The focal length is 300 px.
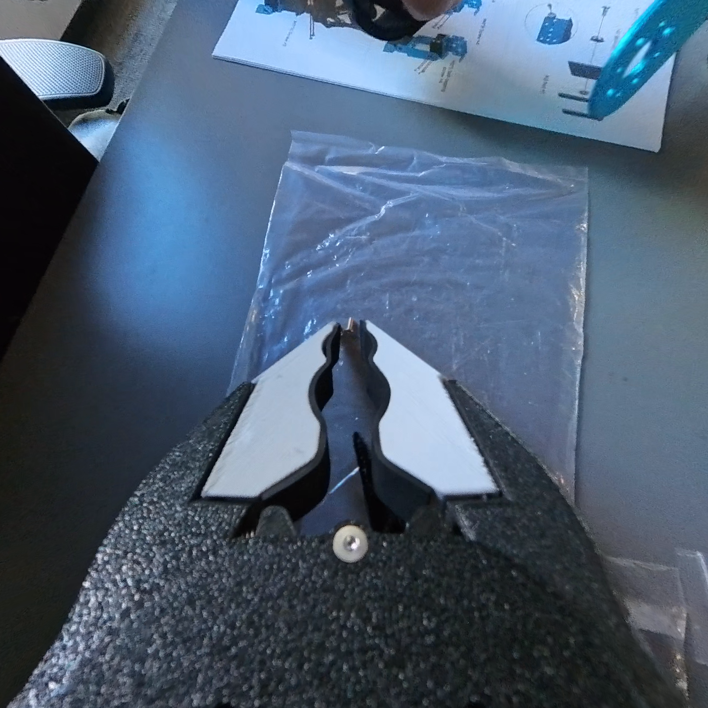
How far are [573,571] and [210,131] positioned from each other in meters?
0.260

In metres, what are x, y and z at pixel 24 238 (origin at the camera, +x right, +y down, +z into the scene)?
(-0.190, -0.066, 0.171)

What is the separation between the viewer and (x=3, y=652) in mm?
135

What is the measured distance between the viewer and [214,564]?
0.160 ft

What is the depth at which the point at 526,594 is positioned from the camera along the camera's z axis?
0.045 m

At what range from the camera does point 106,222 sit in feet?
0.585

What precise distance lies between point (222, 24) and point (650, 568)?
39.9 centimetres

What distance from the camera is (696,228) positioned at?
0.163 meters

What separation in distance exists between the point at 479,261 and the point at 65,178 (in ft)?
0.835

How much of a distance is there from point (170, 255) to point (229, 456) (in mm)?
151

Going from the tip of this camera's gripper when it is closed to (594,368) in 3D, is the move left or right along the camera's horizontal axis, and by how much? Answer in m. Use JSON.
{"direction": "right", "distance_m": 0.123}

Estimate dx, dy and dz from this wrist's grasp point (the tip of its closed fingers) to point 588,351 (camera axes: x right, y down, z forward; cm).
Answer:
(12.1, 1.4, 0.1)

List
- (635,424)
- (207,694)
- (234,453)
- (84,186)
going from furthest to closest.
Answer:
(84,186) → (635,424) → (234,453) → (207,694)

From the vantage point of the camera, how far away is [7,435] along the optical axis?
0.155 m

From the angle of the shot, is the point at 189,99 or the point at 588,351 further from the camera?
the point at 189,99

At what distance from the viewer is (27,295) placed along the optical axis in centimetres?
19.4

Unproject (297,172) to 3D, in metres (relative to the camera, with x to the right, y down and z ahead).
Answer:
(-0.035, -0.110, 0.180)

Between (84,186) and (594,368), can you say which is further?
(84,186)

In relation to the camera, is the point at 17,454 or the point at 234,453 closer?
the point at 234,453

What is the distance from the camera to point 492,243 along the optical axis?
167 millimetres

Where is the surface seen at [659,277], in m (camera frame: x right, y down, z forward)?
(0.164, -0.041, 0.159)

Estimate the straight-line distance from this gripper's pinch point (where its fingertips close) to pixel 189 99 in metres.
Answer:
0.190

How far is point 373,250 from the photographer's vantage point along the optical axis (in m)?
0.168

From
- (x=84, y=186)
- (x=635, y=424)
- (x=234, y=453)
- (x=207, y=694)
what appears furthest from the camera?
(x=84, y=186)

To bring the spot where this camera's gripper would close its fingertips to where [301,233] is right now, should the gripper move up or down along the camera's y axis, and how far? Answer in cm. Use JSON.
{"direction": "up", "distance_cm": 5.5}

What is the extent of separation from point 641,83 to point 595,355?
0.112 meters

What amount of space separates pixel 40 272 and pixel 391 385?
0.236 m
